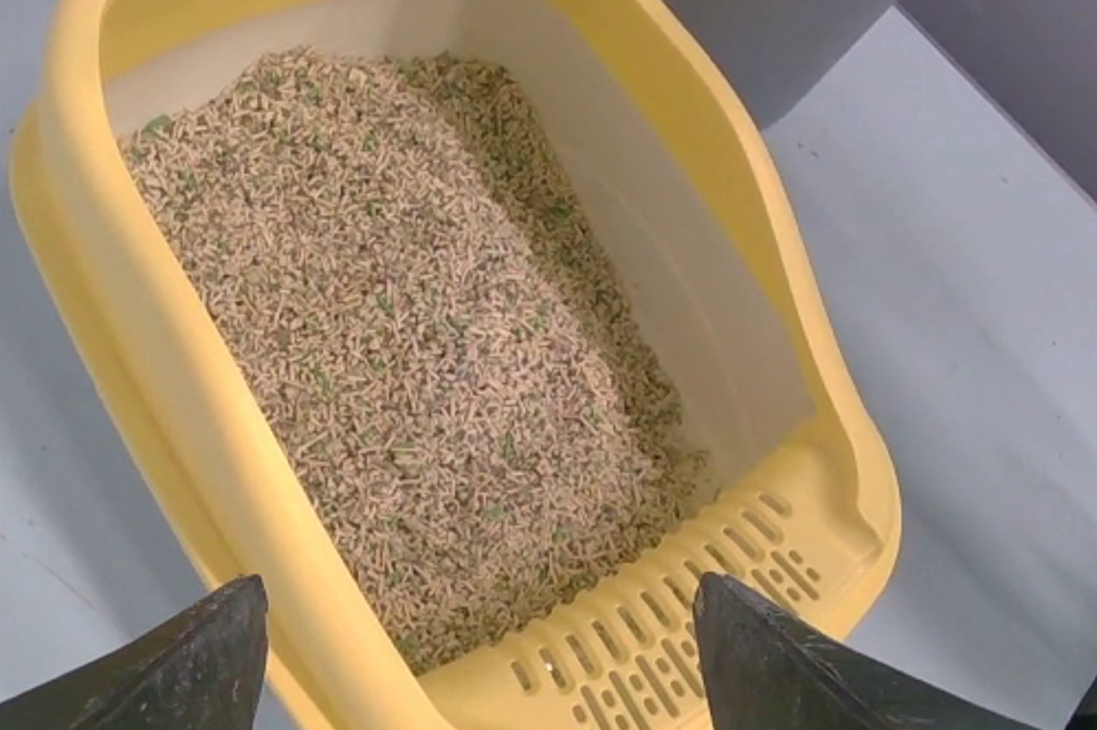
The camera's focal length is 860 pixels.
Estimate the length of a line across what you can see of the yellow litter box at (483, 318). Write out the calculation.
Physical size ≈ 26.6 cm
Edges: (156, 497), (770, 163)
Apparent size = √((770 − 156)² + (497 − 163)²) = 699 px
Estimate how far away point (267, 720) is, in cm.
35.9
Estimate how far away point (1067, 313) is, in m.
0.558
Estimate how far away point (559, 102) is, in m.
0.441
